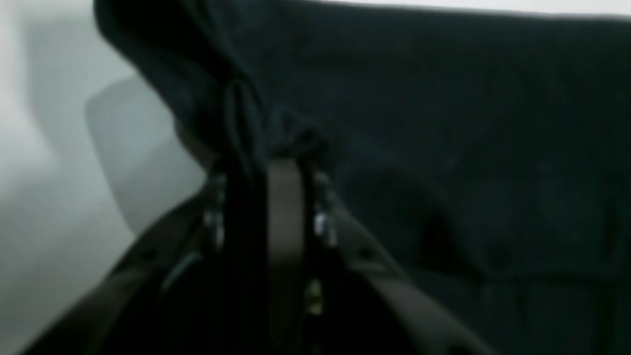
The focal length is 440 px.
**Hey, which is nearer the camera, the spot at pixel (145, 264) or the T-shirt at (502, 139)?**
the spot at pixel (145, 264)

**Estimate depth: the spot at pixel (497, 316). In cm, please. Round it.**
17 centimetres

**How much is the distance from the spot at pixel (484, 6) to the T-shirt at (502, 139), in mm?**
72 millimetres

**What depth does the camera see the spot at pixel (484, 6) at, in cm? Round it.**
21 centimetres

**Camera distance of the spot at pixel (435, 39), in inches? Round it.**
7 inches

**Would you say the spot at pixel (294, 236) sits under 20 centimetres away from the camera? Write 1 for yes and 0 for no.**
1

